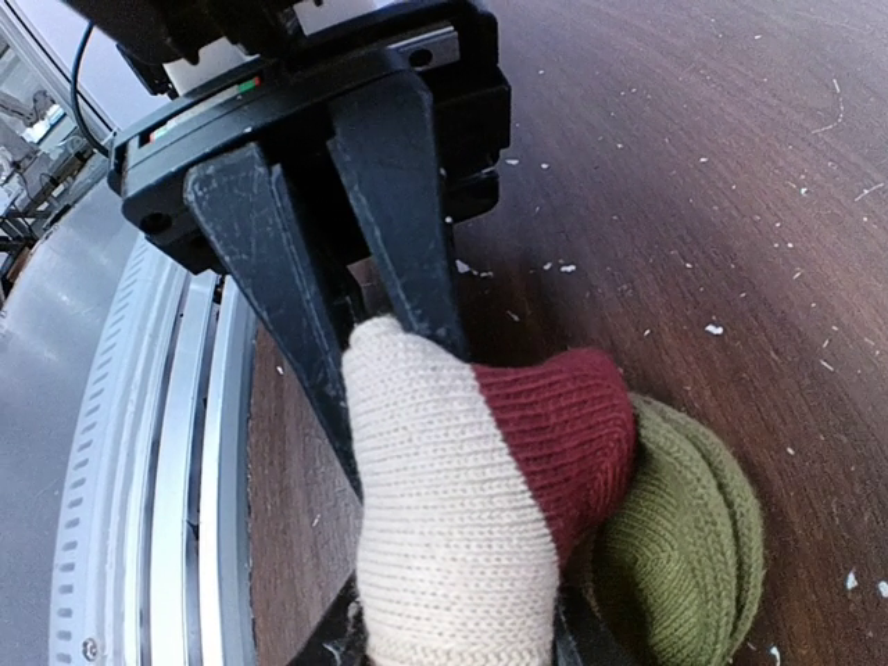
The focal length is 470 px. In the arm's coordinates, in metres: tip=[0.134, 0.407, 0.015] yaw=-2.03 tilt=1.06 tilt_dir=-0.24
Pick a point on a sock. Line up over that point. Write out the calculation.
Sock: pixel (489, 465)
Spot straight below the gripper: (479, 585)
Gap right in the picture ≈ 0.020 m
Gap up in the picture ≈ 0.013 m
Picture right, in the arm's axes = (cos(yaw), sin(yaw)) = (cos(-2.03), sin(-2.03)) = (-0.443, -0.896)
Picture up, in the arm's axes = (-sin(yaw), cos(yaw)) = (0.896, -0.443)
Move = gap right × picture right + gap up × picture up = 0.020 × (-0.443, -0.896) + 0.013 × (0.896, -0.443) = (0.003, -0.024) m
Goal = tip + move = (0.134, 0.407) + (0.003, -0.024) = (0.137, 0.383) m
Length of the move = √(0.003² + (-0.024)²) = 0.024 m
Already lined up (within 0.02 m)? 0.024 ≥ 0.02, so no
